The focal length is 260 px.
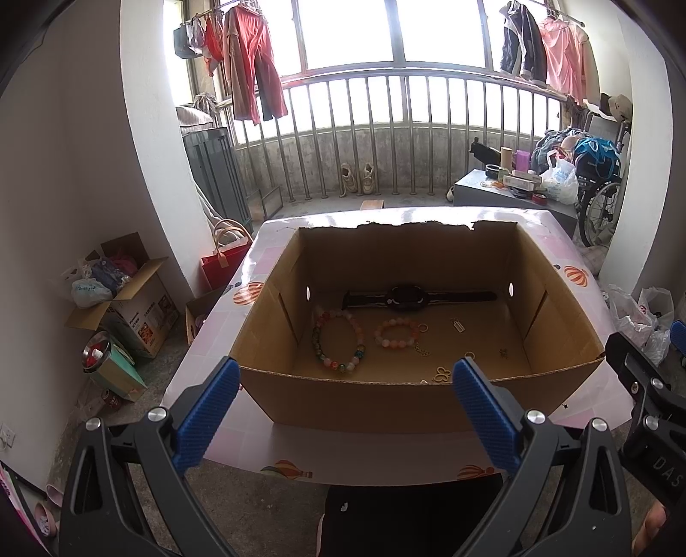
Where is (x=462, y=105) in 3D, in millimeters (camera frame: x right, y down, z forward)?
(892, -1343, 1434)

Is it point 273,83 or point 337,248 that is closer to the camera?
point 337,248

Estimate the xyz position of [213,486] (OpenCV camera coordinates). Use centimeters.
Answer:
(-38.3, 59.8, 54.6)

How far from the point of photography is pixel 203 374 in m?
0.303

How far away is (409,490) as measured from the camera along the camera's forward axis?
205mm

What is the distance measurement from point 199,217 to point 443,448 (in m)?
1.257

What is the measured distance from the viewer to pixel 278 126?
1.774 meters

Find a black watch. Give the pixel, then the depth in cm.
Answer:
[407,297], 35.6 cm

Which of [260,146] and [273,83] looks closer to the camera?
[273,83]

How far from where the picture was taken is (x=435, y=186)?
6.292 ft

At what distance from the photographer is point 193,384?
0.289 meters

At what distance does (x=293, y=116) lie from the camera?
1708mm

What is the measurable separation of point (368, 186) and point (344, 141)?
1.375 ft

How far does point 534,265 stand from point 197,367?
1.483 feet

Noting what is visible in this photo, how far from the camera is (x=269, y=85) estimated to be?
1.350m

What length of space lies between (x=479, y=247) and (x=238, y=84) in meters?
1.565

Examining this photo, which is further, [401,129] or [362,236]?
[401,129]

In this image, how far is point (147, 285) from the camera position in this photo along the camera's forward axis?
936 mm
